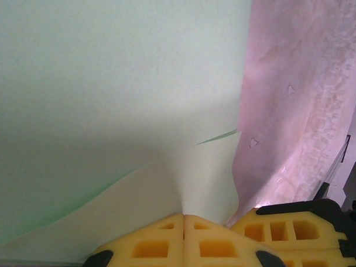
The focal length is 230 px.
So is the paper at column 115, row 104 left of the fingers, or right of them?
a) left b) right

a

